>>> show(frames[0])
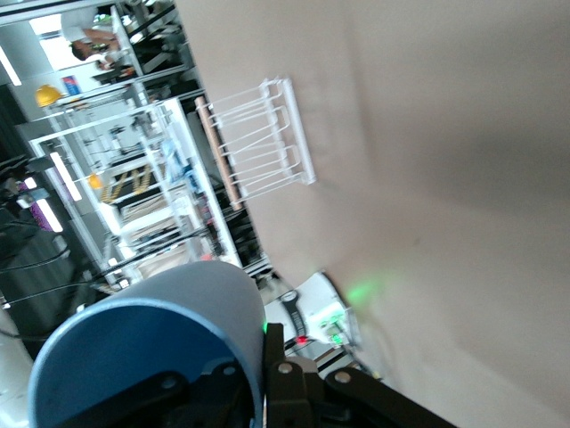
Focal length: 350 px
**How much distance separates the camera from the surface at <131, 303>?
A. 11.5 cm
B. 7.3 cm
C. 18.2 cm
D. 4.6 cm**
A

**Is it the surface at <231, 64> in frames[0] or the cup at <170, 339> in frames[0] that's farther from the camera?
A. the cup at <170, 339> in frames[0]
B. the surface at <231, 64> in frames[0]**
B

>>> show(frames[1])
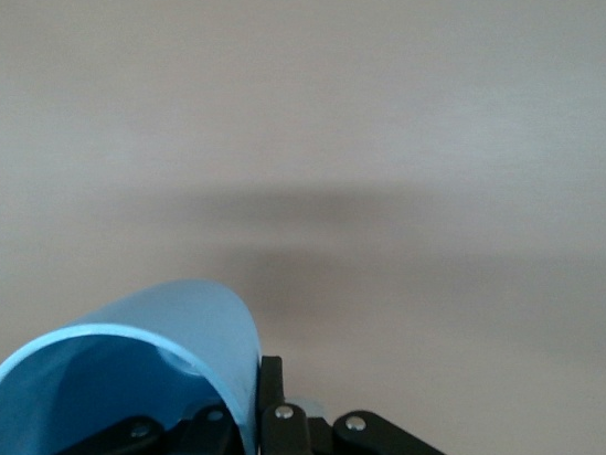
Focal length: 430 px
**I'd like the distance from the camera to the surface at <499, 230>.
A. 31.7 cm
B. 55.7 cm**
A

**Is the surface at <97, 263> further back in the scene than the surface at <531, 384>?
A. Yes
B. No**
A

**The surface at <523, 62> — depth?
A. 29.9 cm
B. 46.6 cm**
A

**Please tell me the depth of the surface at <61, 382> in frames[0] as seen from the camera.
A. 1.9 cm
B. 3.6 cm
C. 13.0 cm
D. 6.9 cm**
C

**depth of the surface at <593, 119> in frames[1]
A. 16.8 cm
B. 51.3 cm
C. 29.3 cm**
C

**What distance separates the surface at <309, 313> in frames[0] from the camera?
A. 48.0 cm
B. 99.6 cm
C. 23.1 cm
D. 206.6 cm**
B

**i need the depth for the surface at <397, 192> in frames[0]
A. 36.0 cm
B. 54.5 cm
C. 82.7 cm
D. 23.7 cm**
B

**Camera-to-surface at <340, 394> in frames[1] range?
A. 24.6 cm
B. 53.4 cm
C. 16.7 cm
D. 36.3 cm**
D

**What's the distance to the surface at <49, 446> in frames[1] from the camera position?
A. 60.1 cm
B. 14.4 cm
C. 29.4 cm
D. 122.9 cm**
B

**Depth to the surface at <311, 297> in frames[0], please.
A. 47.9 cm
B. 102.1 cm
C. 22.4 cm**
B

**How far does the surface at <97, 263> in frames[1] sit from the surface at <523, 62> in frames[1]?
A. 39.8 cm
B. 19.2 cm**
A

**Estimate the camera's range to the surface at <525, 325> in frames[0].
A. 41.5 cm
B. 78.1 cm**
A

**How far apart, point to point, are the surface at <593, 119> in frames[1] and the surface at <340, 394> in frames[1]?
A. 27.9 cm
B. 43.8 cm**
A

